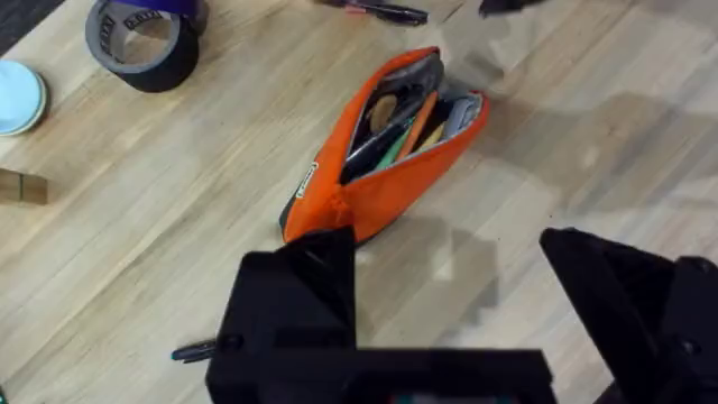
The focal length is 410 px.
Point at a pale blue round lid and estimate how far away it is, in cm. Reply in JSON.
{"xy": [20, 85], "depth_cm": 42.8}
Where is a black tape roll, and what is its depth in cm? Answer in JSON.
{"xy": [155, 76], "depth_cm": 40.7}
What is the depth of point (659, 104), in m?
0.434
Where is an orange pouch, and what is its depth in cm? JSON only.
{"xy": [334, 202], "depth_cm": 33.0}
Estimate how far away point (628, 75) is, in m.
0.437
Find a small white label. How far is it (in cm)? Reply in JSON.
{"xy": [315, 164], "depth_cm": 36.9}
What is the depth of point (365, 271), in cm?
41.6
